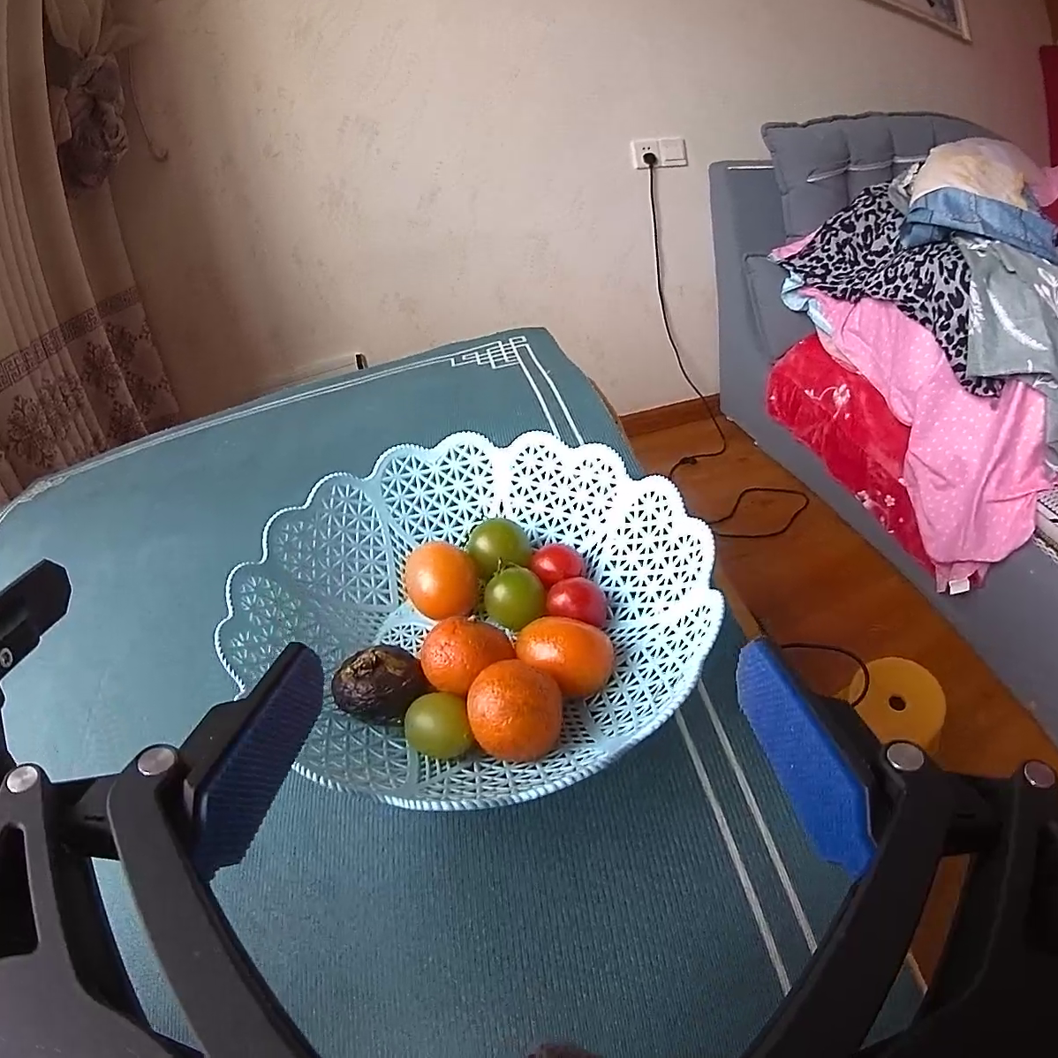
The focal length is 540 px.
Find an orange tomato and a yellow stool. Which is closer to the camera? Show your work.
Orange tomato: pixel (571, 653), depth ≈ 20.8 cm
Yellow stool: pixel (905, 705), depth ≈ 69.8 cm
Comparison: 20.8 < 69.8
Closer to the camera: orange tomato
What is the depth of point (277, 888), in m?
0.161
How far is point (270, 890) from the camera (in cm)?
16.0
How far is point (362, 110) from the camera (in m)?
1.120
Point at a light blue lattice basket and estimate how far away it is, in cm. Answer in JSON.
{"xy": [326, 581], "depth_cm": 26.5}
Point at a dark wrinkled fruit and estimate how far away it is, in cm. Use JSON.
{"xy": [381, 681], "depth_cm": 20.6}
